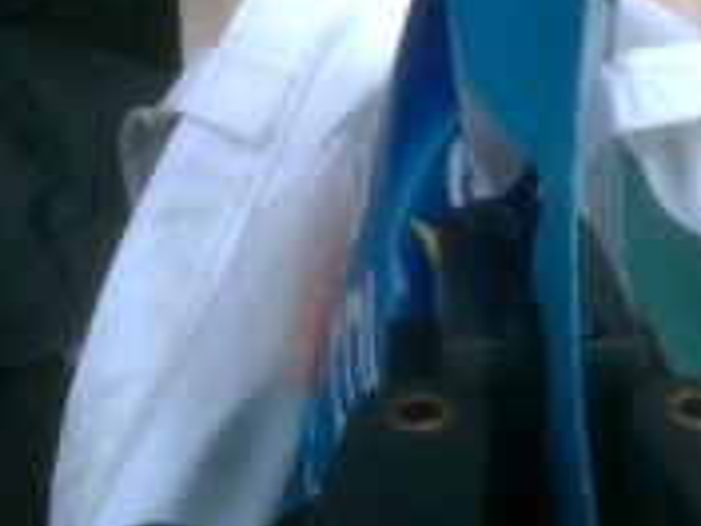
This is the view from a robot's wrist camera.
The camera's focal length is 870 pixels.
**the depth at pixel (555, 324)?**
Approx. 3.2 inches.

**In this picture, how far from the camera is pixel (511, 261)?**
Approx. 3.7 inches.

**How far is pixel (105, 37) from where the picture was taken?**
Approx. 19.9 inches.

